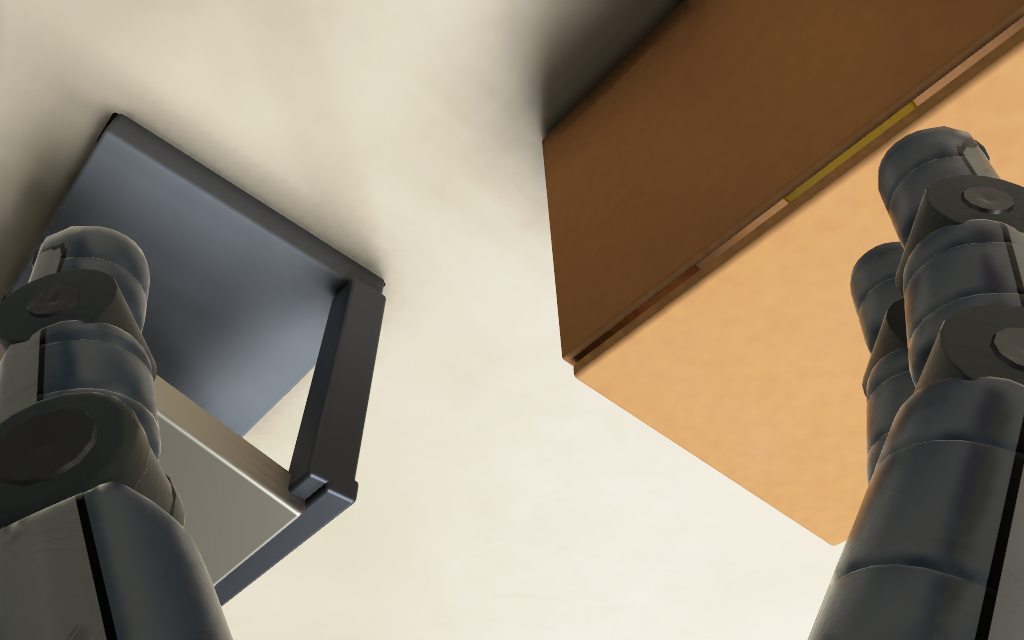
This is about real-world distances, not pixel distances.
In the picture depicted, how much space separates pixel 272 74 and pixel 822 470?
0.264 m

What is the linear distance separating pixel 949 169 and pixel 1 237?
0.407 m

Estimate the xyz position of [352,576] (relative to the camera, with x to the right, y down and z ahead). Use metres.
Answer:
(-0.123, 0.198, 0.578)

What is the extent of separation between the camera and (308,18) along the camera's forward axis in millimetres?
298

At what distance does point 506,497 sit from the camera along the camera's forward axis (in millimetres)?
513

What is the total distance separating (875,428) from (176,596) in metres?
0.082

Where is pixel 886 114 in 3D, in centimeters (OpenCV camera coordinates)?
(8.9, -4.9, 17.8)

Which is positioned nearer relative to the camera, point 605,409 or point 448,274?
point 448,274

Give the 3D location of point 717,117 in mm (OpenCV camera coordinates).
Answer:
(64, -63, 232)

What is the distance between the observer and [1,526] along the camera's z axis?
0.072 m

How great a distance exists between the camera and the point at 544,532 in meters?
0.542

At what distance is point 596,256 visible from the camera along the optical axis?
24.5cm

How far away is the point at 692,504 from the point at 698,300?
13.87 inches

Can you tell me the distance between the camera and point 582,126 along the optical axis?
30.7 cm

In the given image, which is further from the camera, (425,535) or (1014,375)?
(425,535)

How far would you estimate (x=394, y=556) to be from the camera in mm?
560

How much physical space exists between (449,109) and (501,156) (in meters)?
0.032

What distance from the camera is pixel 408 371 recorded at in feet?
1.413

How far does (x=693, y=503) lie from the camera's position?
52.1cm

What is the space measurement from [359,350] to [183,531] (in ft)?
0.848

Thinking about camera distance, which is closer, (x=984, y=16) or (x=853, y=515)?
(x=984, y=16)

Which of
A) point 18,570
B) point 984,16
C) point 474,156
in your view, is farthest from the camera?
point 474,156

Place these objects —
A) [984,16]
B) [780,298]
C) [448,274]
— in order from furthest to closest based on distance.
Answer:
[448,274]
[780,298]
[984,16]
